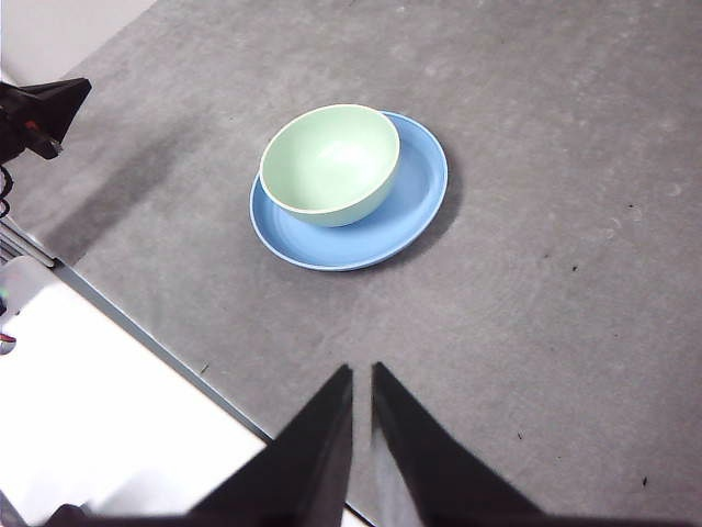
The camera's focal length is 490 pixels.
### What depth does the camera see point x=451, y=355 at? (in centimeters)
approximately 40 centimeters

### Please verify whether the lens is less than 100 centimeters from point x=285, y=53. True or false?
true

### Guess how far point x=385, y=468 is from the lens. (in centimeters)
approximately 10 centimeters

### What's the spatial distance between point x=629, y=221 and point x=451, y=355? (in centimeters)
approximately 19 centimeters

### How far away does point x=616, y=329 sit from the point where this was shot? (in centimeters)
approximately 38 centimeters

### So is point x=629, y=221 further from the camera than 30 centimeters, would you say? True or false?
true

